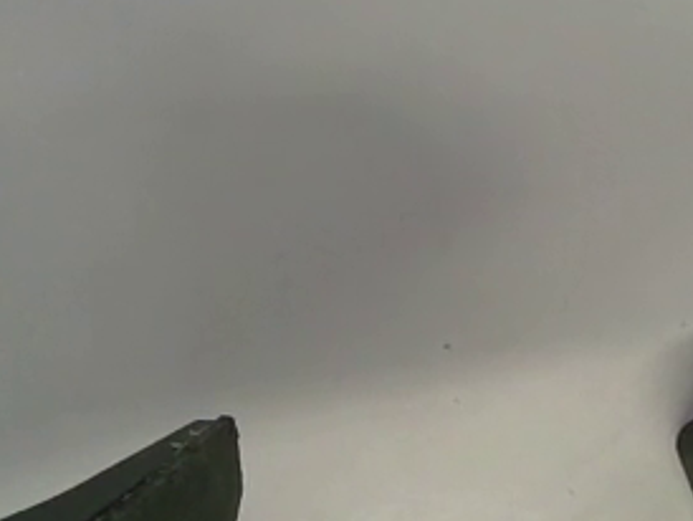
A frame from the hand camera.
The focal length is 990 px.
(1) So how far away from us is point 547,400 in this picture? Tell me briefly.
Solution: 22.7 centimetres.
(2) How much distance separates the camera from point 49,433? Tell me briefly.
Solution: 20.9 centimetres or so.
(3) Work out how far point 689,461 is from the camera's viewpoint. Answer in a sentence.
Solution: Point 689,461 sits about 22.5 centimetres away.
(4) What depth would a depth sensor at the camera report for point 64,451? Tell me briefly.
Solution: About 20.9 centimetres.
